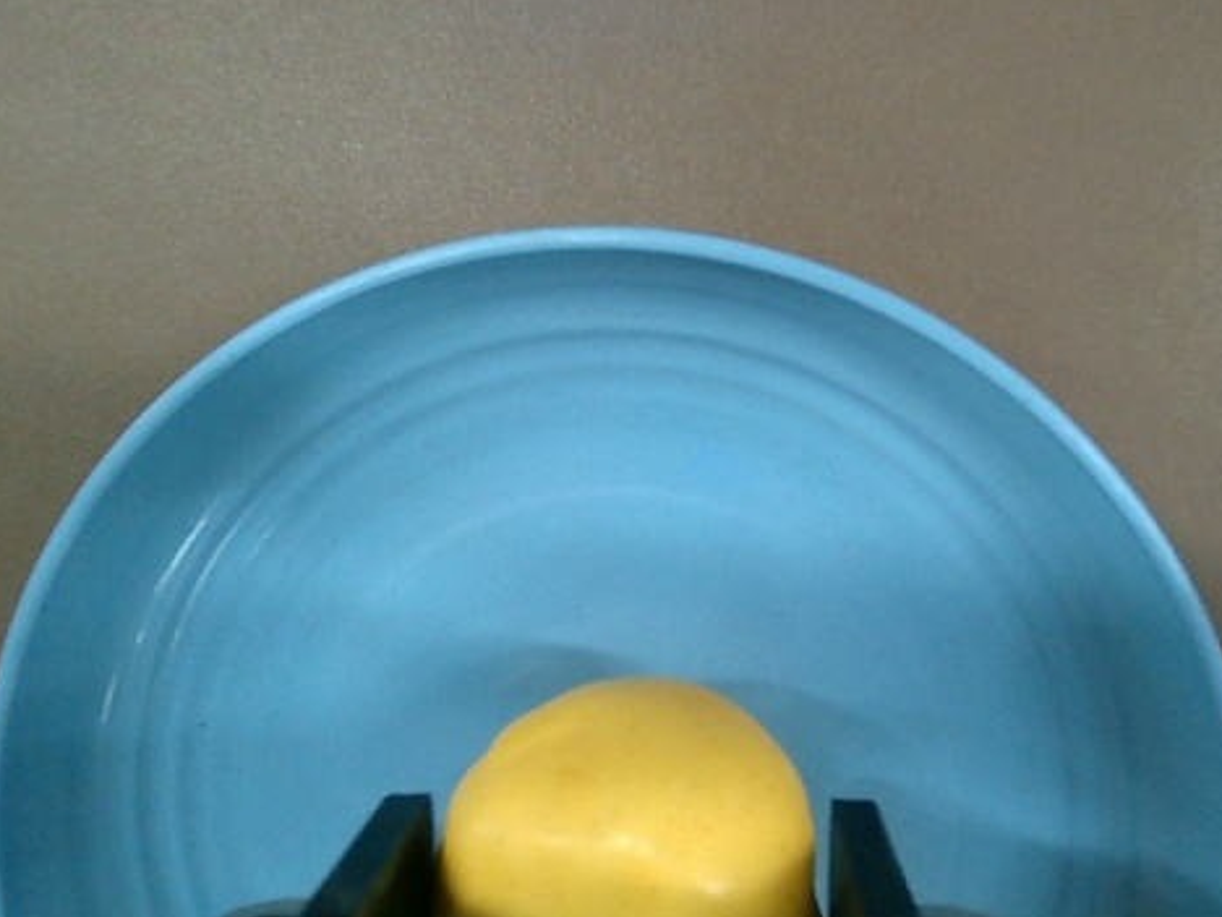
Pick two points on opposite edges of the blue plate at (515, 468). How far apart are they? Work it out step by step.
True size ≈ 17.6 cm
Edges: (23, 593), (1206, 618)
Size in pixels = sqrt((1206 - 23)^2 + (618 - 593)^2) = 1183 px
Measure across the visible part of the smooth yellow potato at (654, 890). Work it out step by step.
True size ≈ 5.0 cm
Edges: (442, 890), (810, 890)
Size in pixels = 810 - 442 = 368 px
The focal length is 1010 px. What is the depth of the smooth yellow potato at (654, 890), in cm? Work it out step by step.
Depth = focal length * true size / size in pixels = 1010 * 5.0 / 368 = 13.7 cm
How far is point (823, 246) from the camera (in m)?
0.169
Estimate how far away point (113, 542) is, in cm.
15.7
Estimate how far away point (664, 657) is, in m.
0.171
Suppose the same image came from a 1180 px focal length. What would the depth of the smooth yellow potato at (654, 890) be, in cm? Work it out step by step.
Depth = focal length * true size / size in pixels = 1180 * 5.0 / 368 = 16.0 cm
